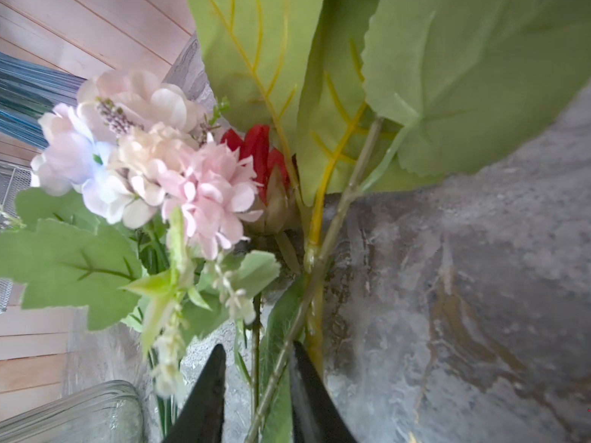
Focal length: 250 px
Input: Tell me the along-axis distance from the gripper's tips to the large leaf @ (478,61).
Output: About 2.8 centimetres, forward only.
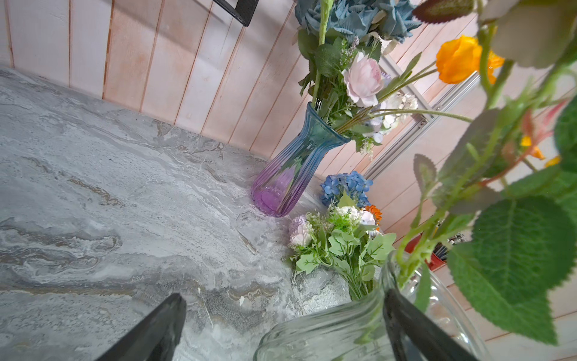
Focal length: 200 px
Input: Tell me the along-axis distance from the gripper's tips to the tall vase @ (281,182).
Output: About 29.8 centimetres, forward only.
